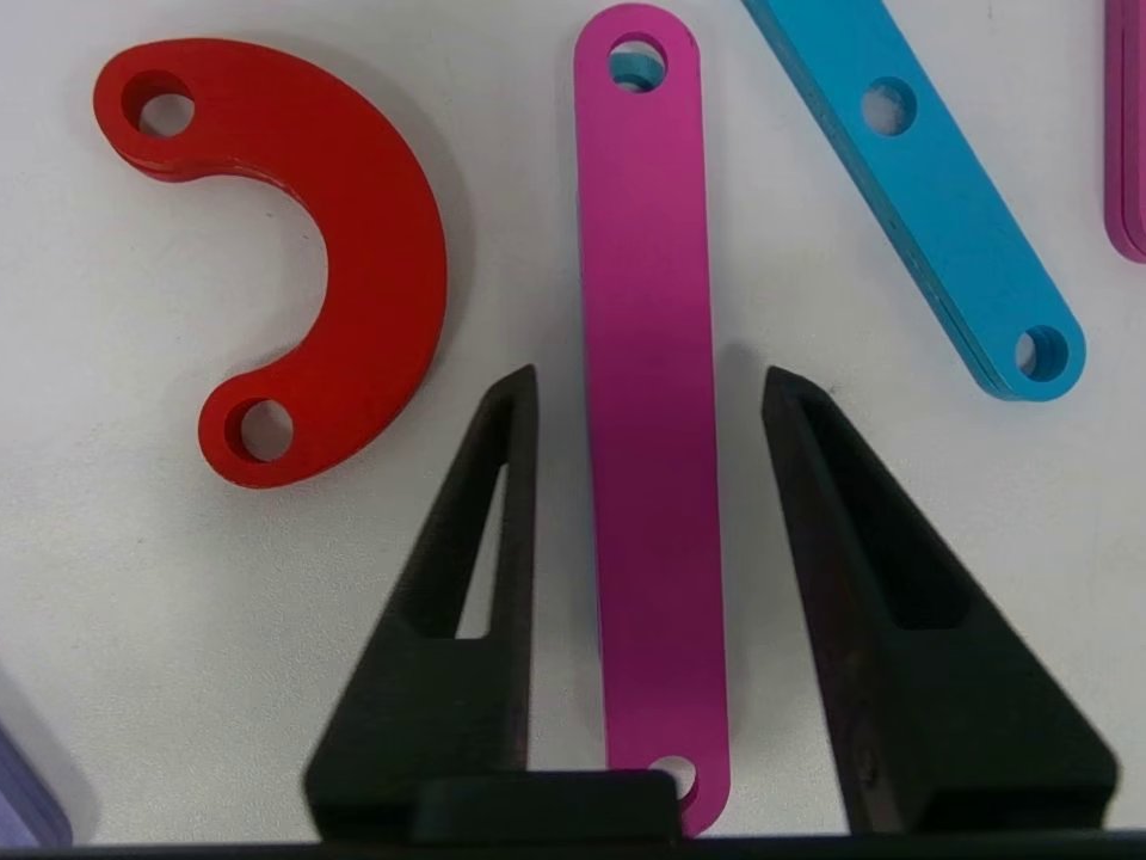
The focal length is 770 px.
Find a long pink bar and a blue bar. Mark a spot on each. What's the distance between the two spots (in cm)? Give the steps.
Long pink bar: pixel (649, 393), depth ≈ 12.1 cm
Blue bar: pixel (922, 191), depth ≈ 13.0 cm
Difference across the image ≈ 5.8 cm
Depth difference = 13.0 − 12.1 = 0.9 cm
Distance = √(difference across the image² + depth difference²) = √(5.8² + 0.9²) = 5.9 cm
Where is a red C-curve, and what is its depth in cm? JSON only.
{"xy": [343, 264], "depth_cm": 11.8}
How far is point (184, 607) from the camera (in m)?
0.121
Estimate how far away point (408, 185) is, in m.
0.118
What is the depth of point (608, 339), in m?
0.120
